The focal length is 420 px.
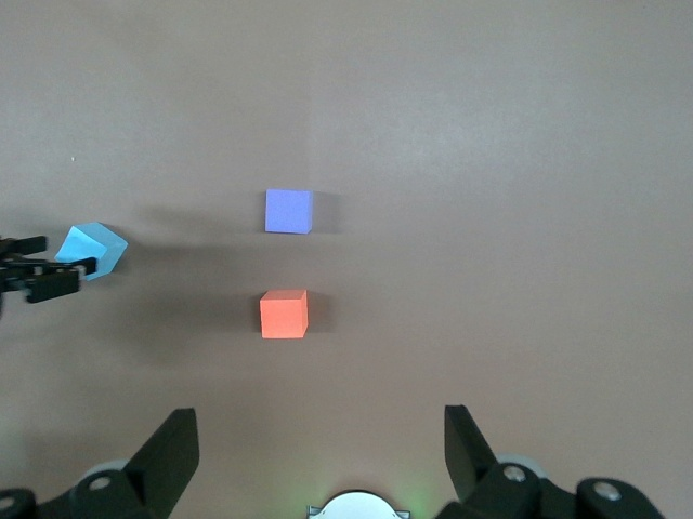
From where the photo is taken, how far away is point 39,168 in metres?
0.65

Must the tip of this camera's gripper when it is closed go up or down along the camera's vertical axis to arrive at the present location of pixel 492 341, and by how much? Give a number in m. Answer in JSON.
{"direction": "down", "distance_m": 0.071}

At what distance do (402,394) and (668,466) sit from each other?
0.47 m

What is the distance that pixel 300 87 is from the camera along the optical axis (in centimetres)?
61.4

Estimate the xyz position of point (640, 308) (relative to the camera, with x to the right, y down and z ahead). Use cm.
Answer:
(46.3, 7.6, 66.0)

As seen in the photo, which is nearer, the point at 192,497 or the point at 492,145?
the point at 492,145

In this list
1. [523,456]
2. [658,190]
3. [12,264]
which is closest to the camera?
[12,264]

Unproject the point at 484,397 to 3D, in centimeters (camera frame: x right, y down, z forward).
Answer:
(22.7, 22.9, 70.1)

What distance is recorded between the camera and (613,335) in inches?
26.38

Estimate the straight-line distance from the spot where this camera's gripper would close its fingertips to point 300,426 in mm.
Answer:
611

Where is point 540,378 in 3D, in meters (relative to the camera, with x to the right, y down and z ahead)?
(0.317, 0.195, 0.690)

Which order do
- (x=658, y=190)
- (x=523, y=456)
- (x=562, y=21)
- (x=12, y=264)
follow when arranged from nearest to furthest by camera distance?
(x=12, y=264), (x=562, y=21), (x=658, y=190), (x=523, y=456)

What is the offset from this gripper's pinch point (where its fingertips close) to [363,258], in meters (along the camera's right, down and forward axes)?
(0.033, -0.063, 0.499)

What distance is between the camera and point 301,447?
0.73m

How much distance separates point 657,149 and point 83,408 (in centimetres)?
102.6

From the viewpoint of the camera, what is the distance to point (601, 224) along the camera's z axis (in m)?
0.64

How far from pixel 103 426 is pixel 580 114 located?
3.084 feet

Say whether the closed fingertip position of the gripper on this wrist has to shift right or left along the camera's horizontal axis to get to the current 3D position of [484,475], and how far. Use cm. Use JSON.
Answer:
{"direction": "right", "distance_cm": 4.7}

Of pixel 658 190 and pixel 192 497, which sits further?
pixel 192 497

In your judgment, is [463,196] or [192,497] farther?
[192,497]

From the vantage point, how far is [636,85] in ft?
1.96

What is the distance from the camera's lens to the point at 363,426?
72.1 cm

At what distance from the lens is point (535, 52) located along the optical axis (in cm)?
59.3

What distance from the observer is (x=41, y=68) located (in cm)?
62.3

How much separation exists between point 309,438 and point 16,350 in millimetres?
528

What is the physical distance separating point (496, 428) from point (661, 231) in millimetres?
408

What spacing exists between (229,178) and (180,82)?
0.513 ft
